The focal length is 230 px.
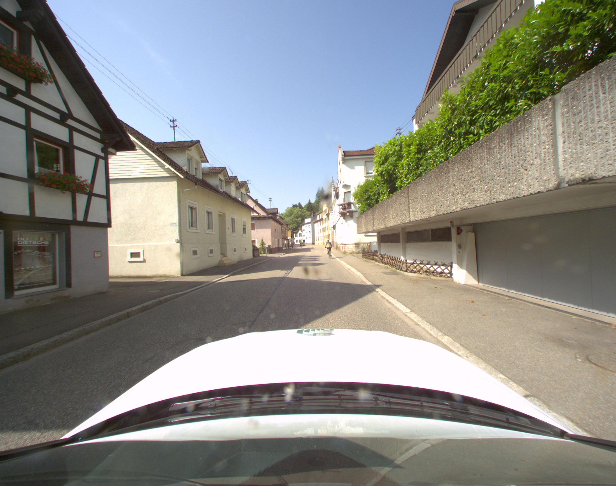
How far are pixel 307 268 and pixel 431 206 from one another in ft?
27.7

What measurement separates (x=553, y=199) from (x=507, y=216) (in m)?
1.57

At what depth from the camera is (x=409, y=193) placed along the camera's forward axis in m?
8.14

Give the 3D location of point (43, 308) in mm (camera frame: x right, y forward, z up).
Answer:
(-7178, 6157, -1753)

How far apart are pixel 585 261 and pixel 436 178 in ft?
11.3

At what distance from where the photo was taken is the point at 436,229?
1005 cm

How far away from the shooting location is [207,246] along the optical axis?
15.0 m

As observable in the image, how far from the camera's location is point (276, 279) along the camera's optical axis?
9.99 metres

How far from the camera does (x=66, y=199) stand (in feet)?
23.0

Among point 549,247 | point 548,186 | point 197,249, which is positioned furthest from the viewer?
point 197,249

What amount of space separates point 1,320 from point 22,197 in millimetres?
3043

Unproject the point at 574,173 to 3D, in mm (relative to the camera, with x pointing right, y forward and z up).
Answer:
(3434, 3021, 882)

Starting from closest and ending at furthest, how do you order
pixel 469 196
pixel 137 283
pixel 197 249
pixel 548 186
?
pixel 548 186 < pixel 469 196 < pixel 137 283 < pixel 197 249

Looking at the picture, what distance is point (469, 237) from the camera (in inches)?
313

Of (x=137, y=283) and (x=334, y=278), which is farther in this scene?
(x=137, y=283)

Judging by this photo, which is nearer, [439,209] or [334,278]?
[439,209]

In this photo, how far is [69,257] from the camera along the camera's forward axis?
23.1 ft

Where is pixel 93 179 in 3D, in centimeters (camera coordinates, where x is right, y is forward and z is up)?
(-753, 793, 211)

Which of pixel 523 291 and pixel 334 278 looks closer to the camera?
pixel 523 291

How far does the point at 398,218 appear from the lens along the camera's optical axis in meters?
9.34

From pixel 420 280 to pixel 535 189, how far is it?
530 cm

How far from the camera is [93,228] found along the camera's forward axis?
7.83 metres

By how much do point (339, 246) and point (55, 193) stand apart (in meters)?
32.2
